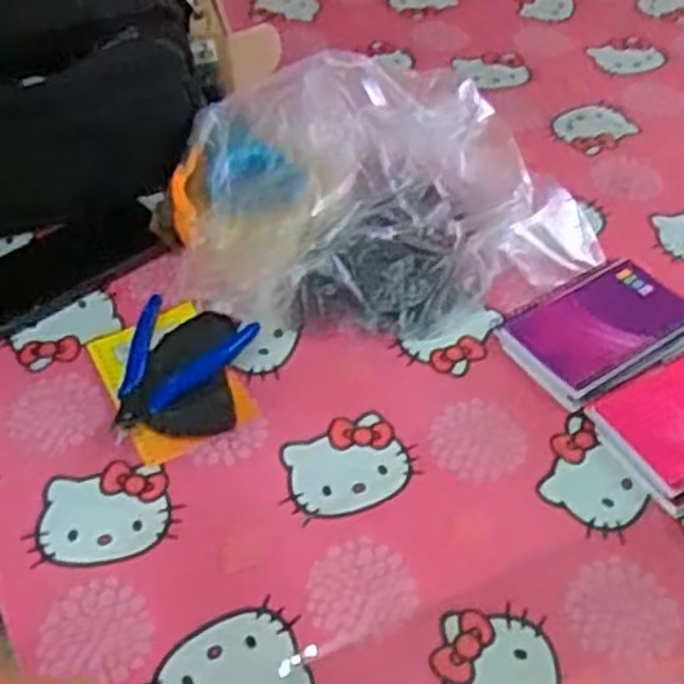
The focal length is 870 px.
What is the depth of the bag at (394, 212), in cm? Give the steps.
Endpoints: (189, 214), (603, 255)
True size ≈ 34.1 cm
Size in the image = √((603 - 189)² + (255 - 214)²) = 416 px
Distance from the camera = focal length · true size / size in the image = 870 · 34.1 / 416 = 71.3 cm
